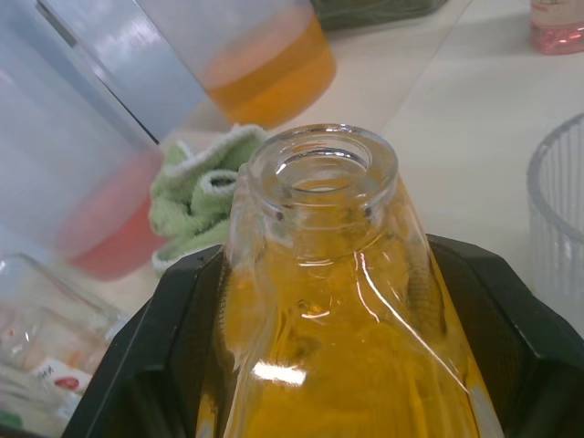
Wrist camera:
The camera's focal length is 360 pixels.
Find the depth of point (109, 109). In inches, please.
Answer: It's about 13.7 inches away.
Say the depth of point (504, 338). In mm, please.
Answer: Approximately 62 millimetres.
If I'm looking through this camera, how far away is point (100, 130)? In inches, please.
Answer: Around 12.8 inches.
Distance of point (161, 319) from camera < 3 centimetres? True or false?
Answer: false
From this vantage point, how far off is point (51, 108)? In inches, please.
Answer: About 11.5 inches from the camera.
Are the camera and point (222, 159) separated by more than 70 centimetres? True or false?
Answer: false
